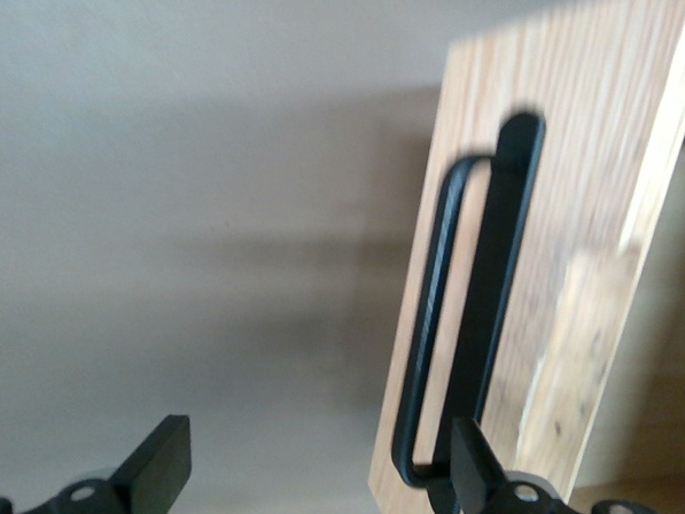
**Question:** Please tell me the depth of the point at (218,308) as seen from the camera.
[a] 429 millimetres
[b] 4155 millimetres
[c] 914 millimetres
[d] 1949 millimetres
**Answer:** a

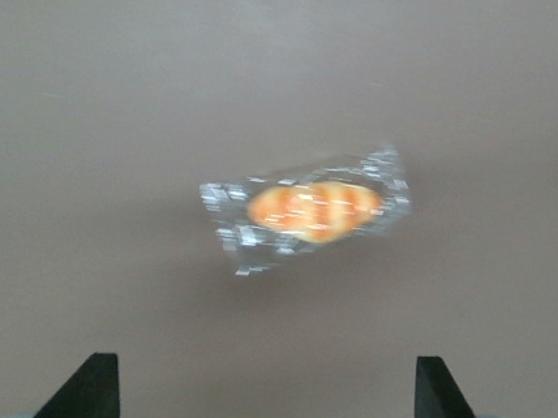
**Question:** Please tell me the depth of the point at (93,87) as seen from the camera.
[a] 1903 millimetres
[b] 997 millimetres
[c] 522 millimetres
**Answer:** c

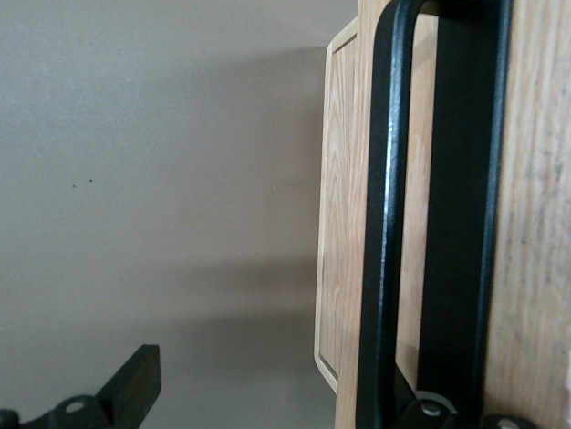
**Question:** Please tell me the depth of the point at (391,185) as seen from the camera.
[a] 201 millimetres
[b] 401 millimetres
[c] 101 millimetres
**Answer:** c

